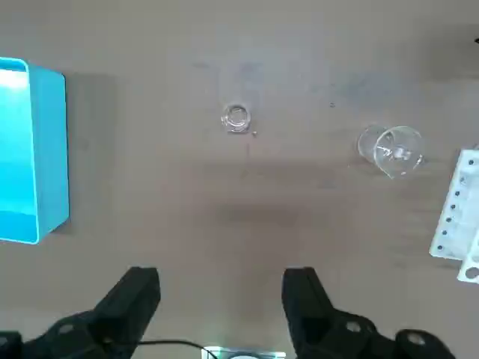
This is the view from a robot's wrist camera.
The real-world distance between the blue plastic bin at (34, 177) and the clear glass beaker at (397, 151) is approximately 67 centimetres.
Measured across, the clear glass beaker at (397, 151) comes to 12 centimetres.
